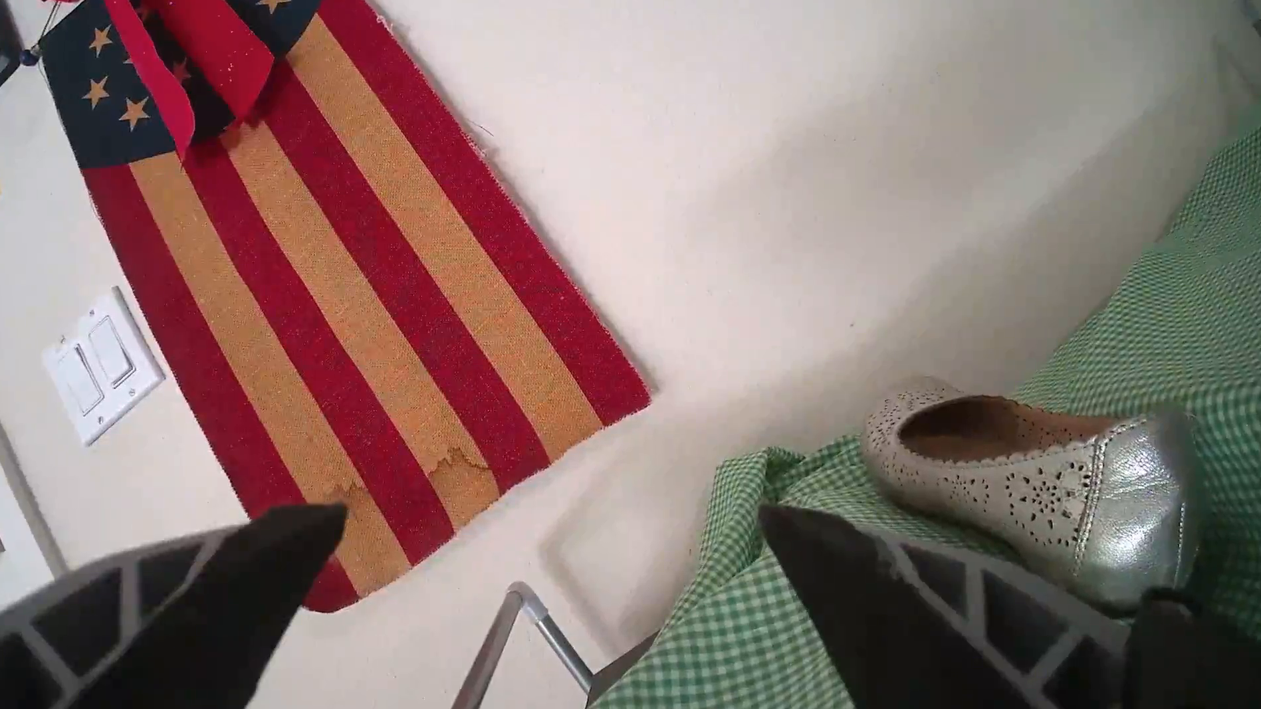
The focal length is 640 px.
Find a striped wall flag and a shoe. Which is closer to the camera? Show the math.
Striped wall flag: at (365, 323), depth ≈ 55.1 cm
Shoe: at (1092, 497), depth ≈ 19.8 cm
Compare the depths: 19.8 < 55.1
Closer: shoe
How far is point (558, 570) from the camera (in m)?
0.52
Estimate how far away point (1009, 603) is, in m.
0.07
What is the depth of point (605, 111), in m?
0.55
